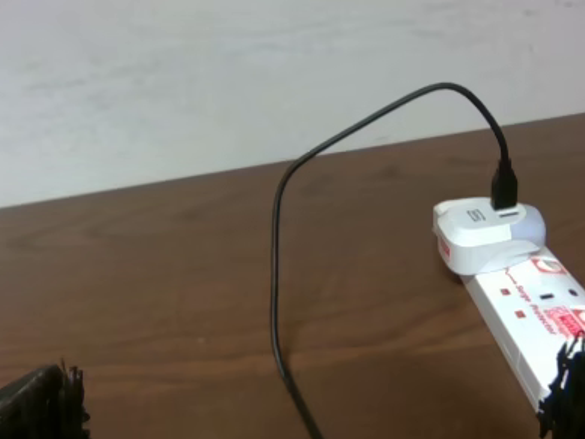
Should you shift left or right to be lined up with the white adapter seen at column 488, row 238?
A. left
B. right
B

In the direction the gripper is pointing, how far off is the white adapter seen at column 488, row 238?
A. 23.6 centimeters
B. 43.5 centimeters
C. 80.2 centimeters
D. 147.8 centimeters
A

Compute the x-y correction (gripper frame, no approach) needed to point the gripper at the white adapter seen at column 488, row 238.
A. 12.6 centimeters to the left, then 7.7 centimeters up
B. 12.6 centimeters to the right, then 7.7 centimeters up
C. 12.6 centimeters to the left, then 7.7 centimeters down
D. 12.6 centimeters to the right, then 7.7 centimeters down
D

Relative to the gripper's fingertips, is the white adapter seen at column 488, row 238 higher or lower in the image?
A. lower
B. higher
B

